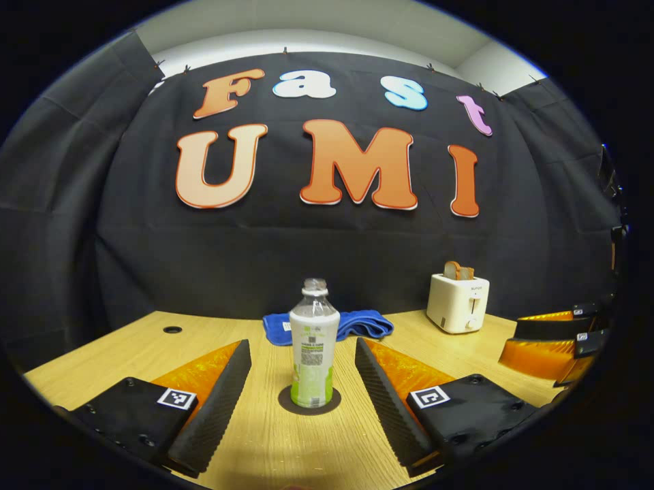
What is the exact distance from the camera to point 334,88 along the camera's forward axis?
607mm

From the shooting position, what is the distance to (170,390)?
0.058m

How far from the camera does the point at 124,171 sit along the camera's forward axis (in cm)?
48.1

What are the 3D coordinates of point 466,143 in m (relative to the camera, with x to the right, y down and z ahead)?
(0.572, -0.454, 0.645)

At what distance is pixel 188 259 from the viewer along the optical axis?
530 mm

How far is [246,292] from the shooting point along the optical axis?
578 millimetres

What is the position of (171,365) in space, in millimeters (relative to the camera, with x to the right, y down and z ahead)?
(-276, 256, 263)

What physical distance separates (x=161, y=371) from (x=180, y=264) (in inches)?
14.83

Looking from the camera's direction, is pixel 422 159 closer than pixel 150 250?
No

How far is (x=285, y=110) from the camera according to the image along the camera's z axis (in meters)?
0.575

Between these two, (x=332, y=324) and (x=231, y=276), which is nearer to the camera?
(x=332, y=324)

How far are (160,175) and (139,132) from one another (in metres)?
0.326

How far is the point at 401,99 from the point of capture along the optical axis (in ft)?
2.069

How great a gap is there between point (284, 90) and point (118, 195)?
729mm

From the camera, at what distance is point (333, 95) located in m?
0.602

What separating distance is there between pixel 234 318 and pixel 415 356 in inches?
20.30

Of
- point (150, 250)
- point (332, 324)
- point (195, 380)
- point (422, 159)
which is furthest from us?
point (422, 159)
